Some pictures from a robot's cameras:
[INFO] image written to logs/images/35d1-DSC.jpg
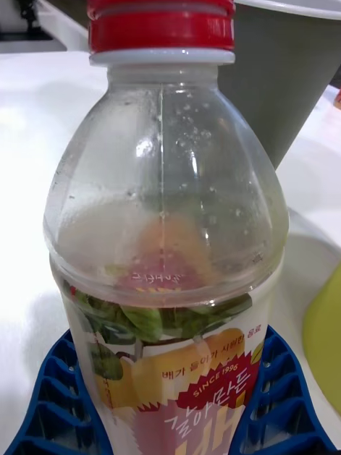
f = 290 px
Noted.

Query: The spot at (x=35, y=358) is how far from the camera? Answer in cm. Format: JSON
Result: {"estimate_cm": 22.0}
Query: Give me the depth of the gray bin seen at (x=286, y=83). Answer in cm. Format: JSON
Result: {"estimate_cm": 21.9}
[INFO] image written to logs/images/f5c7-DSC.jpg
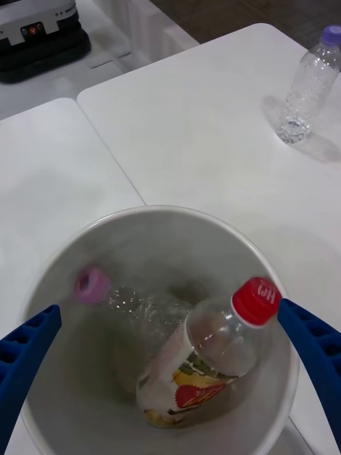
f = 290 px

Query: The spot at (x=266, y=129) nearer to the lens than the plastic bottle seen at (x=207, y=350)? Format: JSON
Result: {"estimate": false}
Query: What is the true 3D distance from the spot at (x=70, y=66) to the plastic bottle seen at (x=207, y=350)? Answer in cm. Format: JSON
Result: {"estimate_cm": 222.9}
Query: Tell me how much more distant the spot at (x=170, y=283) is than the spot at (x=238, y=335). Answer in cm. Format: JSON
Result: {"estimate_cm": 15.7}
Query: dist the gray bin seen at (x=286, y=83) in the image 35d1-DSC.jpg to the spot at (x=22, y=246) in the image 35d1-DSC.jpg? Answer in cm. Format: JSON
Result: {"estimate_cm": 28.6}
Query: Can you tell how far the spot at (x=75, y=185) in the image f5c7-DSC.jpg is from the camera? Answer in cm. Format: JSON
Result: {"estimate_cm": 55.3}
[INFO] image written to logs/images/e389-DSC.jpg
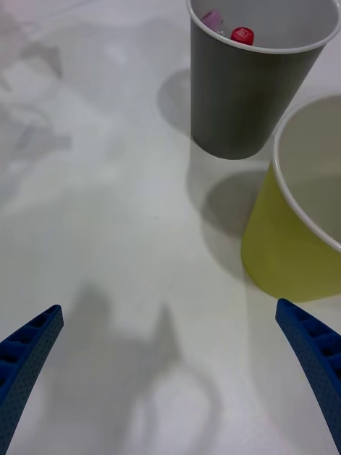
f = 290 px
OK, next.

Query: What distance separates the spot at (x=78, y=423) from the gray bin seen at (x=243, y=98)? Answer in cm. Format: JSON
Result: {"estimate_cm": 48.5}
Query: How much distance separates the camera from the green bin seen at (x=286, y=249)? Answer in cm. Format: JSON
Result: {"estimate_cm": 30.4}
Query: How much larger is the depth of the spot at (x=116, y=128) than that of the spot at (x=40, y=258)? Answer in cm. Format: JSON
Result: {"estimate_cm": 13.6}
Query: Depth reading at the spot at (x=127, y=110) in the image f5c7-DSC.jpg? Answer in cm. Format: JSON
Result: {"estimate_cm": 65.6}
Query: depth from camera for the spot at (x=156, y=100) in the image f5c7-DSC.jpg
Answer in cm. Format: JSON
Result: {"estimate_cm": 67.0}
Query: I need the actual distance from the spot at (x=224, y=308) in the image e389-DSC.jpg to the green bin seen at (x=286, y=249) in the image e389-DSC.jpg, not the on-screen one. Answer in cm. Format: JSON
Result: {"estimate_cm": 15.8}
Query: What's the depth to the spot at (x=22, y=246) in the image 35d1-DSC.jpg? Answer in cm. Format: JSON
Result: {"estimate_cm": 29.3}
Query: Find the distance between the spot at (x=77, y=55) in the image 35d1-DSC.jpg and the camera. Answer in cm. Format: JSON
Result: {"estimate_cm": 72.9}
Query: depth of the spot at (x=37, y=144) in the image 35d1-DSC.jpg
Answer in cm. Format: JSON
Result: {"estimate_cm": 43.0}
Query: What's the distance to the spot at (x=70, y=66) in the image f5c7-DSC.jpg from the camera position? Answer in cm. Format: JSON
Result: {"estimate_cm": 193.9}
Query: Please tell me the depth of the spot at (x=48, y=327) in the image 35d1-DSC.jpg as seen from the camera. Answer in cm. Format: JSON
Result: {"estimate_cm": 23.9}
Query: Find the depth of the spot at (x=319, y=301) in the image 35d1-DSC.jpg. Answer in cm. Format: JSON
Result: {"estimate_cm": 25.1}
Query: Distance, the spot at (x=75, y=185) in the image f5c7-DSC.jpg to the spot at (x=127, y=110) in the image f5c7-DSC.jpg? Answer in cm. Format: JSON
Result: {"estimate_cm": 23.2}
